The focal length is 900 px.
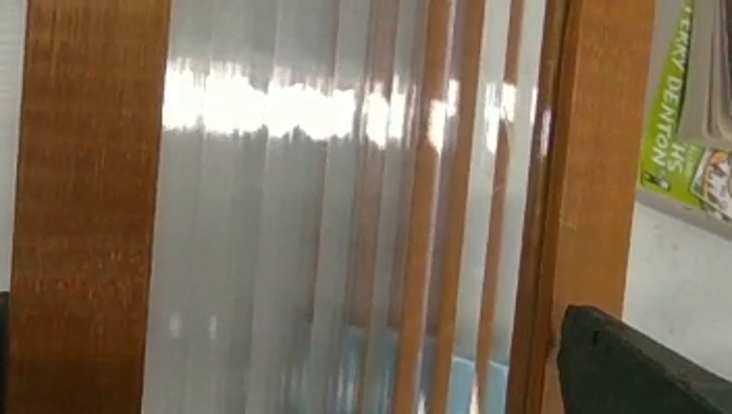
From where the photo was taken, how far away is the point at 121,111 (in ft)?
0.420

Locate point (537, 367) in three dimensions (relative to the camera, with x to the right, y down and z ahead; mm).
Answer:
(30, 28, 158)

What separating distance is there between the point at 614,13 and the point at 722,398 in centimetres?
7.8

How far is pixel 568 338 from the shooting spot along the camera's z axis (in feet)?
0.477

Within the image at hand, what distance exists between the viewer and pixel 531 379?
15.9 centimetres

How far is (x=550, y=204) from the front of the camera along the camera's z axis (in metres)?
0.157

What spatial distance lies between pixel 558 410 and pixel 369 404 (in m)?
0.033

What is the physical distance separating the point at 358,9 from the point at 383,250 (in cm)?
4.1

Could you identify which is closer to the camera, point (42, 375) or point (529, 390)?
point (42, 375)

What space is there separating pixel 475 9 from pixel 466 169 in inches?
1.07

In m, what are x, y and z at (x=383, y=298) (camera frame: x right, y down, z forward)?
(0.003, 0.016, 0.157)

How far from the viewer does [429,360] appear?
0.162m

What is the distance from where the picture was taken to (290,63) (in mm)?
144

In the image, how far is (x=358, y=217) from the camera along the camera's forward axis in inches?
5.99

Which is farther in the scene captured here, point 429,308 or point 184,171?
point 429,308

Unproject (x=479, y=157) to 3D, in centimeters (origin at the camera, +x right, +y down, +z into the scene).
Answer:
(1.9, -0.9, 15.7)

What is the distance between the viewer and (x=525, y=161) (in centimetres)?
15.9

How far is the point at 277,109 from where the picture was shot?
14.3 centimetres

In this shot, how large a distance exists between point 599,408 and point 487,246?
0.040m

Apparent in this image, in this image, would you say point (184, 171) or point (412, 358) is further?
point (412, 358)
